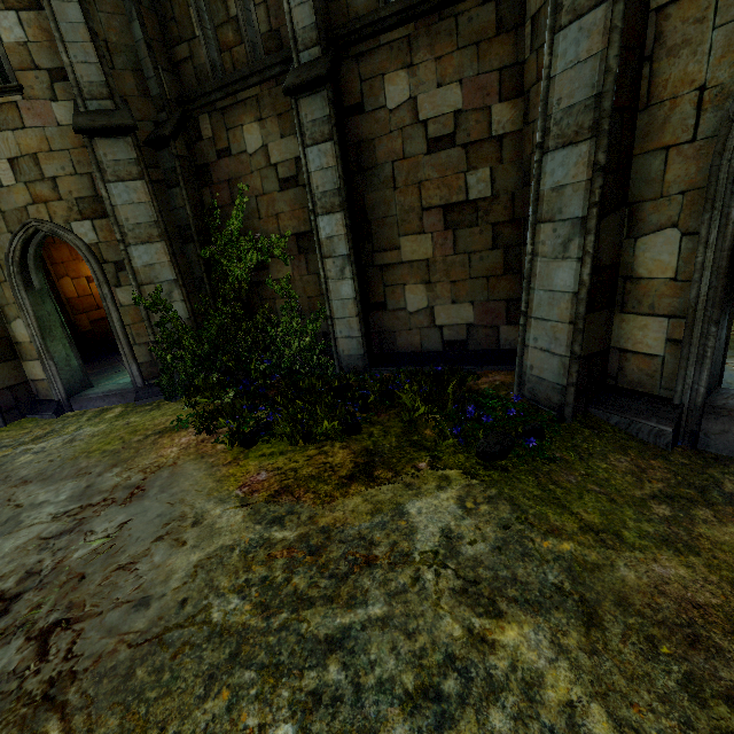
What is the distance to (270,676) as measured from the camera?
7.87 ft

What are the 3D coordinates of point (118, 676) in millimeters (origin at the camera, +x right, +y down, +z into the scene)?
(-1731, 2155, 2559)

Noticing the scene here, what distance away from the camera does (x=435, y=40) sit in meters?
5.79

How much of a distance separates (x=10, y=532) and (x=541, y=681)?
18.5 ft

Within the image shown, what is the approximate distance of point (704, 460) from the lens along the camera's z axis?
4059 millimetres

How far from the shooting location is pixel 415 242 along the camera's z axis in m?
6.77

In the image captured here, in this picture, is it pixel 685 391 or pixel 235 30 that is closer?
pixel 685 391

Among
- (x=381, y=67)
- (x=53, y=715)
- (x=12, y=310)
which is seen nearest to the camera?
(x=53, y=715)

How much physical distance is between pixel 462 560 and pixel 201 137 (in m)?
9.20

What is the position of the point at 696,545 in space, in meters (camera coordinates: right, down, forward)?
(2.72, 1.47, 3.03)

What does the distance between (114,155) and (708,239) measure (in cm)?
934

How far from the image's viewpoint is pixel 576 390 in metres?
4.54

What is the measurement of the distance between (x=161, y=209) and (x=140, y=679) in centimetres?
825

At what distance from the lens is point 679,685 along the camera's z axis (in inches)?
85.4

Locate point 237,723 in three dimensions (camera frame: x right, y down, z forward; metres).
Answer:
(-0.77, 2.12, 2.19)

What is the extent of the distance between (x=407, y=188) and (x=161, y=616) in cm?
676

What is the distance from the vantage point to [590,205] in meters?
3.98

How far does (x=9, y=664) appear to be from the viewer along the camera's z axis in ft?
9.09

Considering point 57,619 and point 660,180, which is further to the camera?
point 660,180

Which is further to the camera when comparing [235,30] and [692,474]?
[235,30]

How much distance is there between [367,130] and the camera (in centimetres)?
654

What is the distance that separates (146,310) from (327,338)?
3.74 m

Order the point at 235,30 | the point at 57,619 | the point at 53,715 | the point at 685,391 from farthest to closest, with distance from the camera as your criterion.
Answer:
1. the point at 235,30
2. the point at 685,391
3. the point at 57,619
4. the point at 53,715
